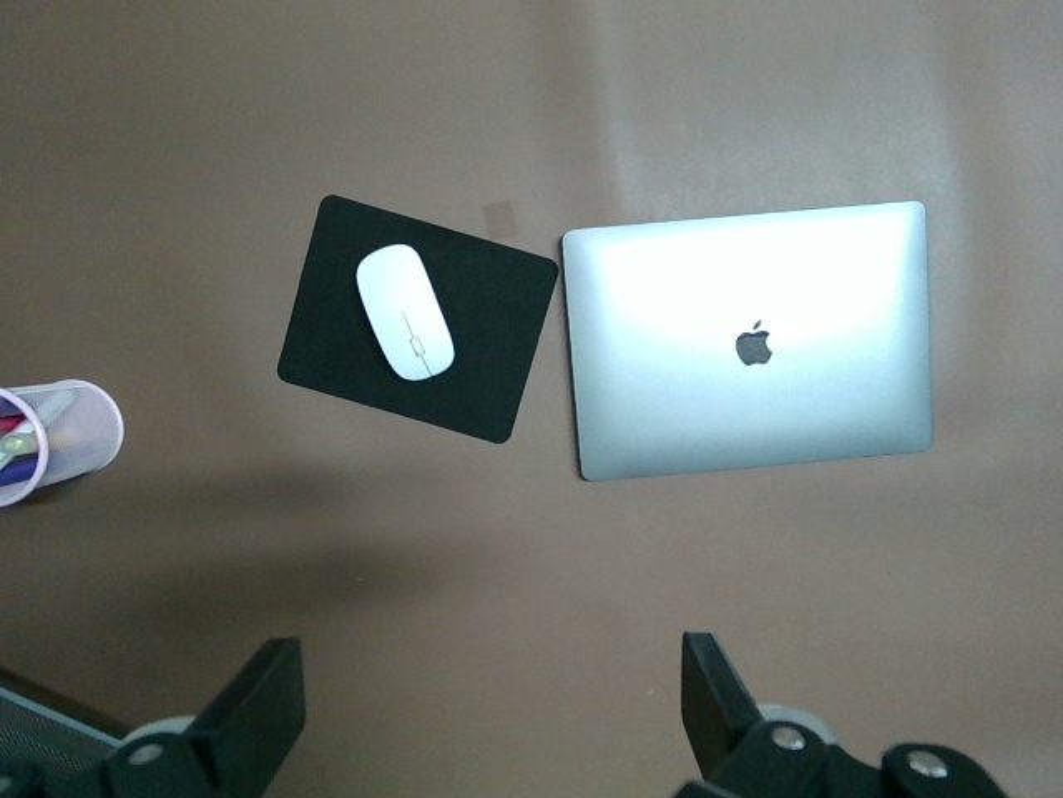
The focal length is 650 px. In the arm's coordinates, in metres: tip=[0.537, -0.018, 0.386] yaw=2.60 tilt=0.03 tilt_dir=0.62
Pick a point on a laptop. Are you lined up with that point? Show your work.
Laptop: pixel (739, 341)
Going straight down, the gripper lands at: (530, 426)
Offset right in the image ≈ 0.177 m
Offset up in the image ≈ 0.068 m
Image right, in the arm's axes = (cos(yaw), sin(yaw)) = (cos(2.60), sin(2.60)) = (-0.857, 0.516)
Image up, in the arm's axes = (-sin(yaw), cos(yaw)) = (-0.516, -0.857)
Move = offset right * image right + offset up * image up = 0.177 * (-0.857, 0.516) + 0.068 * (-0.516, -0.857) = (-0.187, 0.033) m
New position = tip + move = (0.537, -0.018) + (-0.187, 0.033) = (0.350, 0.015) m
Distance to move = sqrt((-0.187)^2 + 0.033^2) = 0.190 m
Lined up (within 0.02 m)? 0.190 >= 0.02, so no
